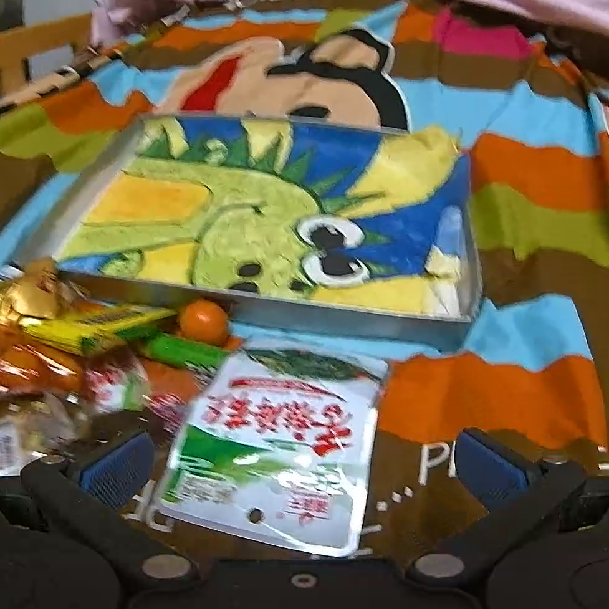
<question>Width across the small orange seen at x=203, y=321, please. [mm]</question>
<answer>36 mm</answer>
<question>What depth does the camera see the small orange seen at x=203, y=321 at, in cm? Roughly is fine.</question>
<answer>30 cm</answer>
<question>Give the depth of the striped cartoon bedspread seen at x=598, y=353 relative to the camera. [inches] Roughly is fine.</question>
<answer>10 in</answer>
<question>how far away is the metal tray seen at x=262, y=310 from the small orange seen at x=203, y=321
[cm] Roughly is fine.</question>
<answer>4 cm</answer>
